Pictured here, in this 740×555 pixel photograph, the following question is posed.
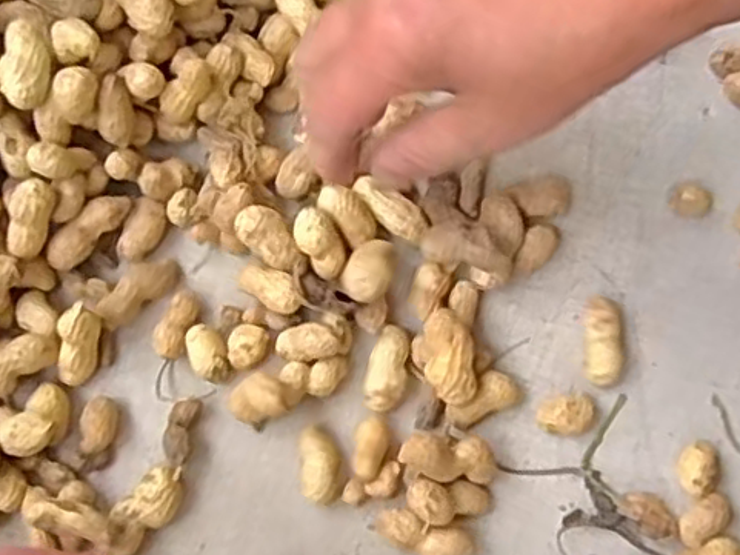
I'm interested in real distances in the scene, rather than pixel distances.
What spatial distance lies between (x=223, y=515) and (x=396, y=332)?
0.324ft

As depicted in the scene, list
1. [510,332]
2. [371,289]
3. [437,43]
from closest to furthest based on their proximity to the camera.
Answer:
[437,43]
[371,289]
[510,332]

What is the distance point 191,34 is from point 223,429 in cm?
16.6

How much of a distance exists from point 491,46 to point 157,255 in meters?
0.181

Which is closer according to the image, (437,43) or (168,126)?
(437,43)

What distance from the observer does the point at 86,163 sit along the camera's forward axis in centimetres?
34.8

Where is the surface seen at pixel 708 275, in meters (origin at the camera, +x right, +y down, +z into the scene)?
(0.142, -0.001, 0.369)

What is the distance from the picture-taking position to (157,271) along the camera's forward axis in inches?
13.98

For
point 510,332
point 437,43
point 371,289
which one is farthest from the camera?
point 510,332

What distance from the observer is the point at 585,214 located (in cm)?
37.6

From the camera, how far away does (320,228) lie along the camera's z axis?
337mm

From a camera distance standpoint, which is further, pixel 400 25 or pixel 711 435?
pixel 711 435

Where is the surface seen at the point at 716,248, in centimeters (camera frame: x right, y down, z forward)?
(14.6, -1.2, 37.2)

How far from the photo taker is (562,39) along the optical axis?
23.8cm

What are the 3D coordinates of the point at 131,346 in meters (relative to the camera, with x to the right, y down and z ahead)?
(-0.097, 0.028, 0.355)

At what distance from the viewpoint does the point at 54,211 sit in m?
0.340

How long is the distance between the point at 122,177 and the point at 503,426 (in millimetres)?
183

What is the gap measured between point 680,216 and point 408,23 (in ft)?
0.605

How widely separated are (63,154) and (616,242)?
8.96 inches

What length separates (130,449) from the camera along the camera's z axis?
13.63 inches

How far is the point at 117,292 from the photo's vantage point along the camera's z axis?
345mm

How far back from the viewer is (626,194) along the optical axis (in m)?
0.379
